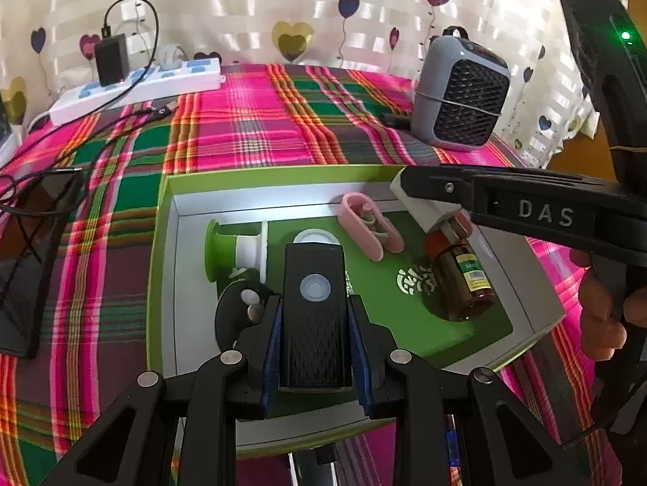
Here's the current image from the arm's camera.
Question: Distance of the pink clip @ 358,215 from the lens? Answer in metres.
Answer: Approximately 0.185 metres.

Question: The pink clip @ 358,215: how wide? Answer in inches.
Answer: I'd put it at 1.0 inches.

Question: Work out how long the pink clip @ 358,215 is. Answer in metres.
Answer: It's 0.047 metres long.

